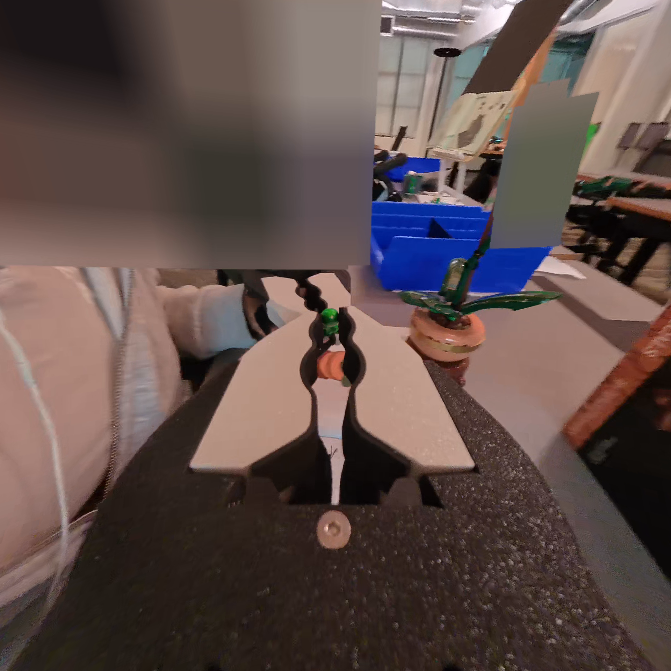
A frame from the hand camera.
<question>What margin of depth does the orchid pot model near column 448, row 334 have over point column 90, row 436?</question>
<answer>11.4 centimeters</answer>
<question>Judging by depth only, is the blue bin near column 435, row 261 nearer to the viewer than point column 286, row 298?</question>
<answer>no</answer>
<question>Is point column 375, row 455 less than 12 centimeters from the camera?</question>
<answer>yes</answer>
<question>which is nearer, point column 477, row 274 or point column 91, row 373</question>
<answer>point column 91, row 373</answer>
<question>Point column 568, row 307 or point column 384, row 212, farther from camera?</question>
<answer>point column 384, row 212</answer>
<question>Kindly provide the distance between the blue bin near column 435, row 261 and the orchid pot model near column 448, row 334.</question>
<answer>22.3 centimeters</answer>
